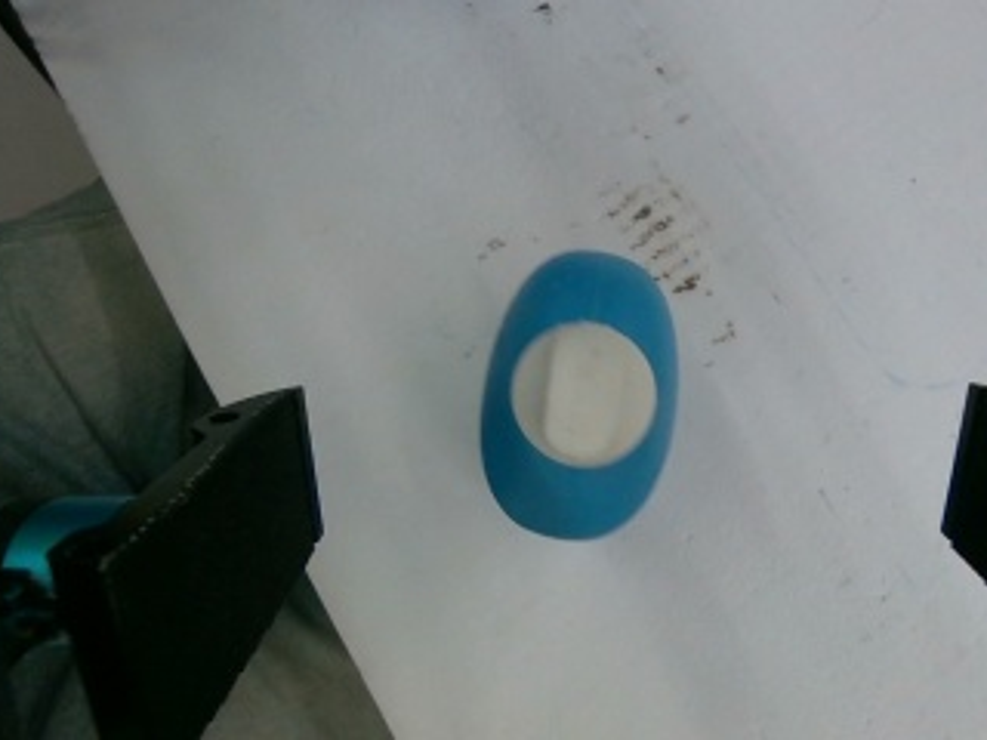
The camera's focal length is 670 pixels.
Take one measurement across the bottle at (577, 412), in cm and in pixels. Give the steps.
Real size ≈ 7.8 cm
Opposite edges: (567, 538), (591, 253)
Size in pixels = √((591 - 567)² + (538 - 253)²) = 286 px
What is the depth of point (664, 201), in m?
0.361
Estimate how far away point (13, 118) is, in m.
1.051
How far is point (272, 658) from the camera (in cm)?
38.4
